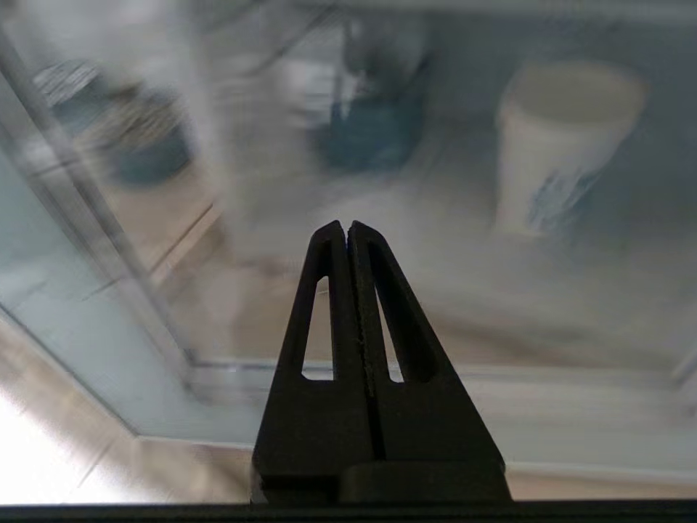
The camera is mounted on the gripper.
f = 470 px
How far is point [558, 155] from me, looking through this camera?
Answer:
approx. 294 millimetres
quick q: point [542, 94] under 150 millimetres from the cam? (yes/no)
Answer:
no
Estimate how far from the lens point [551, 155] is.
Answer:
approx. 296 millimetres
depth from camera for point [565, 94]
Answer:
approx. 291 millimetres
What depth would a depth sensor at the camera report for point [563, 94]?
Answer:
approx. 291 millimetres
